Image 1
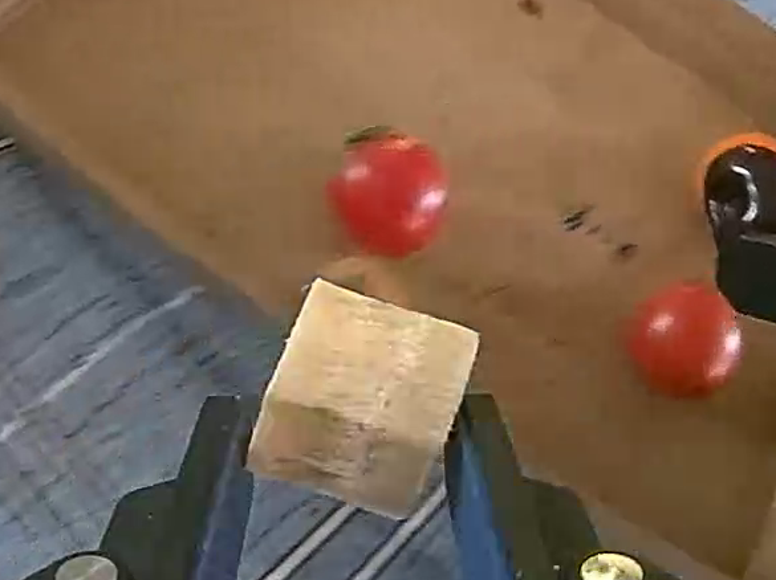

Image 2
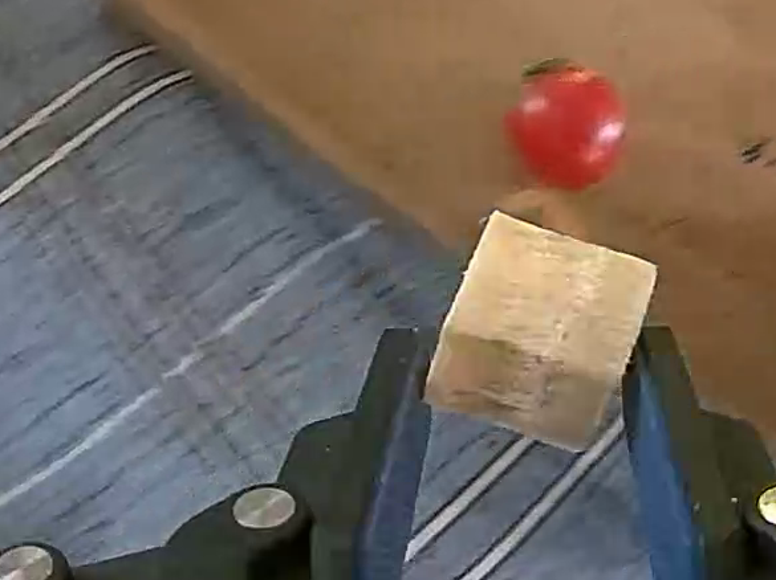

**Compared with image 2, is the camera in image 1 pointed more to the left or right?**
right

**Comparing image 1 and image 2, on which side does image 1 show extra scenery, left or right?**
right

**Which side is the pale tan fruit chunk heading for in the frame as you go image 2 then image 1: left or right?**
left

